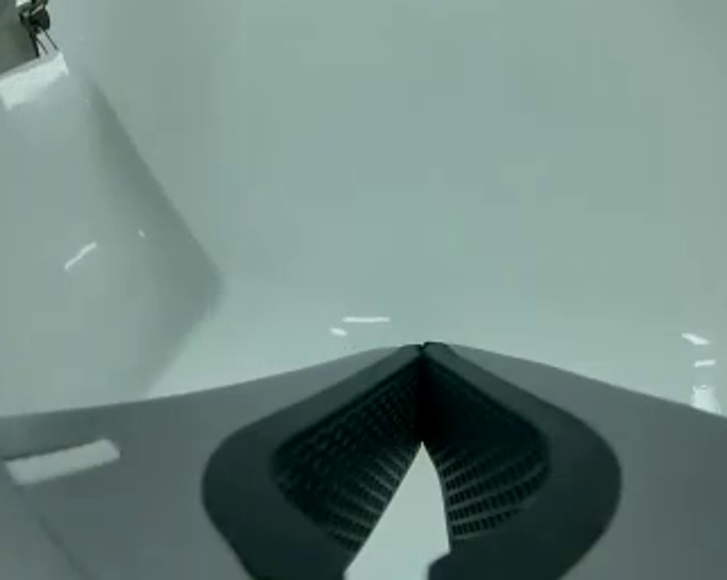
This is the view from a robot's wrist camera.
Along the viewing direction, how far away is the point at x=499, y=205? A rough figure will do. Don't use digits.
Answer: Ten inches
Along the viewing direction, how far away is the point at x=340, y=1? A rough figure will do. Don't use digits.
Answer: Eight inches
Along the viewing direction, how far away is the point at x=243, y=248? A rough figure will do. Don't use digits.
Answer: Eighteen inches
